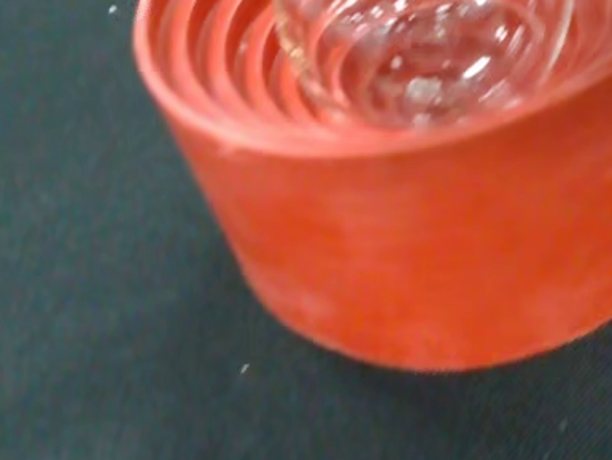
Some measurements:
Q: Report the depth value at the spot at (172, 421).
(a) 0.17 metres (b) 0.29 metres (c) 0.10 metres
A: (a)
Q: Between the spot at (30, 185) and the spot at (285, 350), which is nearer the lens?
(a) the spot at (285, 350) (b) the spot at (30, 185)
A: (a)
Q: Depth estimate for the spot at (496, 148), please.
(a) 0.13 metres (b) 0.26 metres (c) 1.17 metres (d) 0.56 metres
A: (a)
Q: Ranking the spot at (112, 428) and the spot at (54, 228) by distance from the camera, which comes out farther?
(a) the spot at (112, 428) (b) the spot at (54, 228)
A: (b)
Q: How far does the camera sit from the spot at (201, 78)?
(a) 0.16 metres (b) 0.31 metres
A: (a)
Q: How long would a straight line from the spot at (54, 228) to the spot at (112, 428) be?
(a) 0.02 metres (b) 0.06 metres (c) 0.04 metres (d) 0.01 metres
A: (b)
